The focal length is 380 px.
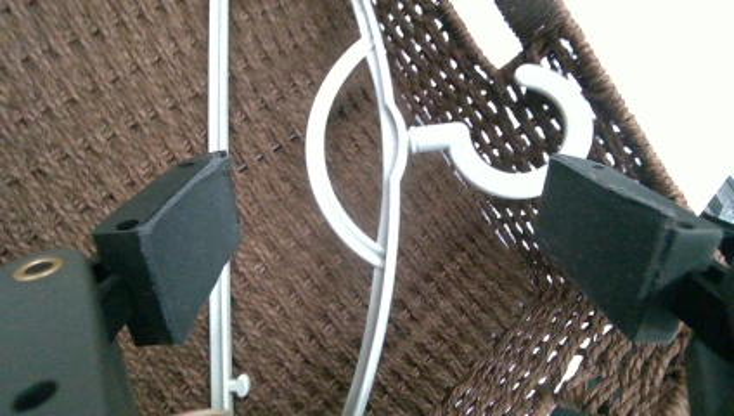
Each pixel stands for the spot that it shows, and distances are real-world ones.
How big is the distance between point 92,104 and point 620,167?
26.5cm

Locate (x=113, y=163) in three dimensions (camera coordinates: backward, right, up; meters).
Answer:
(-0.190, -0.129, 0.023)

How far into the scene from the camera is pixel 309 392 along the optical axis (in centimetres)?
20.6

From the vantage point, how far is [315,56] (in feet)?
0.794

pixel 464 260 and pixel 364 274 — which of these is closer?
pixel 364 274

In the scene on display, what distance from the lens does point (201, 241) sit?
0.083 meters

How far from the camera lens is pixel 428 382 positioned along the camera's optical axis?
0.233m

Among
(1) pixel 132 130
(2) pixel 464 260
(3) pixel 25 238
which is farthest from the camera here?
(2) pixel 464 260

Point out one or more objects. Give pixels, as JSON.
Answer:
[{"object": "hanger", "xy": [386, 193]}]

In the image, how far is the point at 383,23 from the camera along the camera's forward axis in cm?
24.6

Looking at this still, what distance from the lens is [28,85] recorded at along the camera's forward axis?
18.3cm

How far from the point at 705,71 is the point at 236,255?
534 mm

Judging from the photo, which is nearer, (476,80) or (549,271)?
(476,80)

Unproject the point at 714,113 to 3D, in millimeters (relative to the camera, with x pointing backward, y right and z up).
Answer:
(-415, 386, 105)

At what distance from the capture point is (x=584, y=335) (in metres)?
0.206

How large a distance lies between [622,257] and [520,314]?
211 mm

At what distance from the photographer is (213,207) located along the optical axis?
0.289 feet

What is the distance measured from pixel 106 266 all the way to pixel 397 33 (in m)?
0.224
